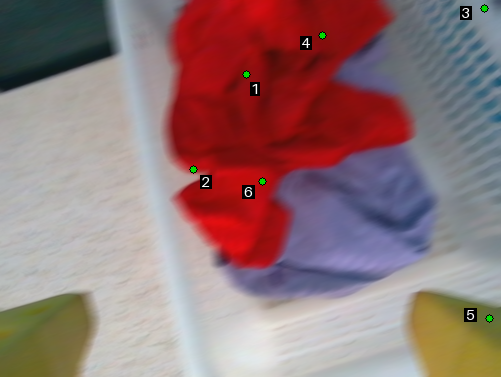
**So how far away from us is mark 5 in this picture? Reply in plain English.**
It's roughly 73 millimeters from the lens.

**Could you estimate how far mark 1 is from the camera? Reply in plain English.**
Close to 255 millimeters.

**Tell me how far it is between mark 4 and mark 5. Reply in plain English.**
218 millimeters

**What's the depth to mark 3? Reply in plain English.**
It's about 225 millimeters away.

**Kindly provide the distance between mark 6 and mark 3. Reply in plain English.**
About 191 millimeters apart.

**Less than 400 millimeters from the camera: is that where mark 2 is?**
Yes

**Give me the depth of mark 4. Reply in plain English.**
That's 241 millimeters.

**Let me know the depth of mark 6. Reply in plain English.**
Mark 6 sits about 228 millimeters away.

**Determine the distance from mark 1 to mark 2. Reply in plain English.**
It comes to 85 millimeters.

